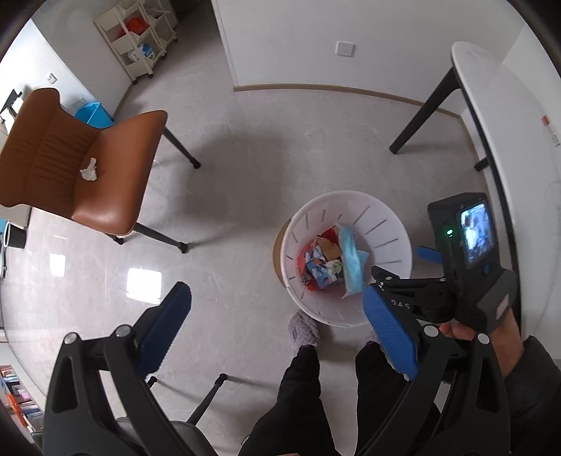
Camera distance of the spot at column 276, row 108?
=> The estimated depth of the spot at column 276, row 108 from the camera is 43.1 in.
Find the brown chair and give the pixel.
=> column 105, row 158
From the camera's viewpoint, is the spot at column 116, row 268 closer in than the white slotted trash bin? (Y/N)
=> N
